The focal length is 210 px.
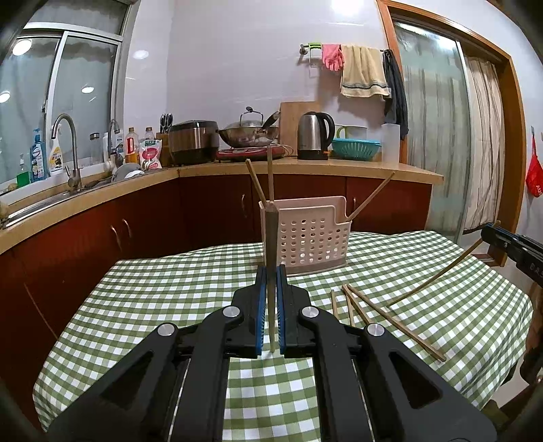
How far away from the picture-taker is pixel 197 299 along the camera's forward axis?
13.77 inches

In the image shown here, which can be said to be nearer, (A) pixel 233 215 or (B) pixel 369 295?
(B) pixel 369 295

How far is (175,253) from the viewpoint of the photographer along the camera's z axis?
34.83 inches

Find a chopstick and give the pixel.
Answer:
(270, 238)

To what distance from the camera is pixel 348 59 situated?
0.907 meters

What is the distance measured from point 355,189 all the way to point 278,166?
0.979 ft

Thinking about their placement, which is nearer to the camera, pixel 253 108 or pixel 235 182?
pixel 235 182

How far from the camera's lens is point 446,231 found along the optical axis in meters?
1.388

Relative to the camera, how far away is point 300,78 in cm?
110.4

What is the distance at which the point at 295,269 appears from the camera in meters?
0.416

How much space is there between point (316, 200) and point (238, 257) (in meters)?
0.228

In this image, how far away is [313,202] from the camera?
43.7cm

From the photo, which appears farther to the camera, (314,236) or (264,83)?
(264,83)

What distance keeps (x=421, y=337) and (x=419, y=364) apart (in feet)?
0.958

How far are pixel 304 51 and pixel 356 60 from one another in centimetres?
34.0

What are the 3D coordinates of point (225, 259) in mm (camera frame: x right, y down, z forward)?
(-112, 95, 491)

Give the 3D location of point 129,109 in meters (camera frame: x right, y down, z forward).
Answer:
(-0.972, -0.746, 1.034)

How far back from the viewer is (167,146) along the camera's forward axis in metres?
1.090
